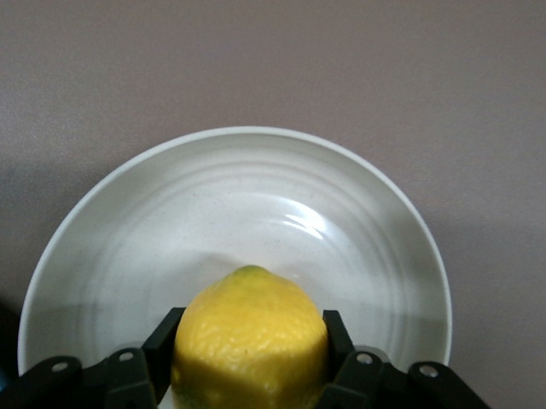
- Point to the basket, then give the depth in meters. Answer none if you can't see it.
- none
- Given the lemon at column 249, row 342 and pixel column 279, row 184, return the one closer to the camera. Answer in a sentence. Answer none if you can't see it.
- Weighing the lemon at column 249, row 342 against pixel column 279, row 184 for camera distance, the nearer is the lemon at column 249, row 342.
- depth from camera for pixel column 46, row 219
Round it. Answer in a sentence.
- From where the picture was taken, pixel column 46, row 219 is about 0.15 meters away.
